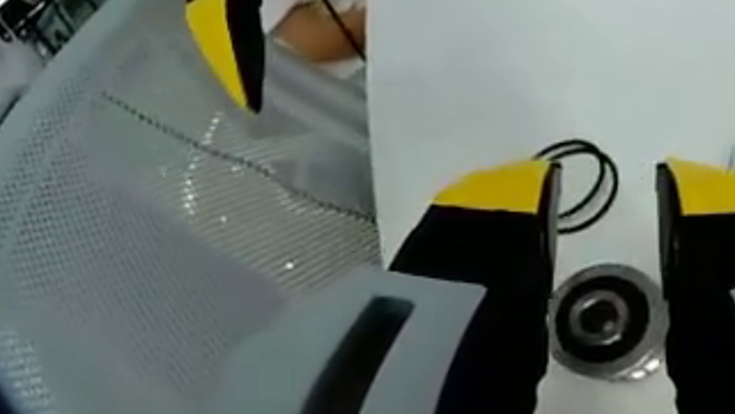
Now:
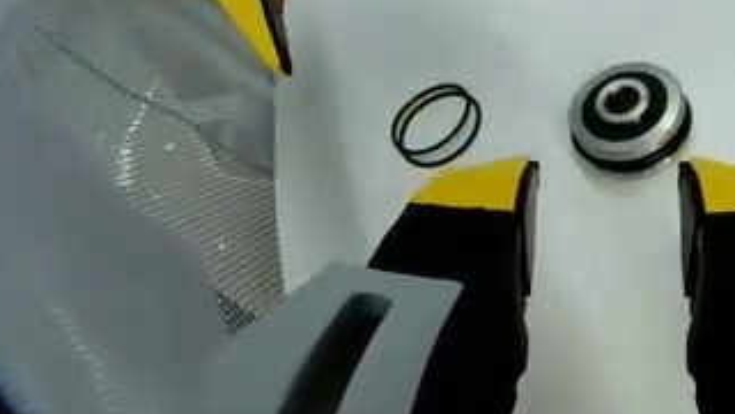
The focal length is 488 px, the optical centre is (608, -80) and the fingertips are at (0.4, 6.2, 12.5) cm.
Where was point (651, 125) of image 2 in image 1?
out of view
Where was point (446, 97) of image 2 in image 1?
[578, 154]
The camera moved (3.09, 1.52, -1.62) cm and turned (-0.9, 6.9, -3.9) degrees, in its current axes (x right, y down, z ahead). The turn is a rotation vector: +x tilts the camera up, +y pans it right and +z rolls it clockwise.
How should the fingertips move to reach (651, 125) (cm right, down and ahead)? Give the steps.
Same point in image 1: out of view, so can't triangulate
Depth by eye ≈ 15.2 cm
Right of the camera ≈ 1.4 cm
Down from the camera ≈ 6.8 cm
Offset = (right, down, depth) - fingertips = (1.4, 6.8, 15.2) - (0.4, 6.2, 12.5) = (1.0, 0.6, 2.7) cm
Between the fingers? no
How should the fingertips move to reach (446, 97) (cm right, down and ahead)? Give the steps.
Same point in image 1: (578, 154)
Lens distortion: too large to triangulate
Depth by eye ≈ 21.3 cm
Right of the camera ≈ -7.7 cm
Down from the camera ≈ 8.4 cm
Offset = (right, down, depth) - fingertips = (-7.7, 8.4, 21.3) - (0.4, 6.2, 12.5) = (-8.1, 2.2, 8.8) cm
Between the fingers? no
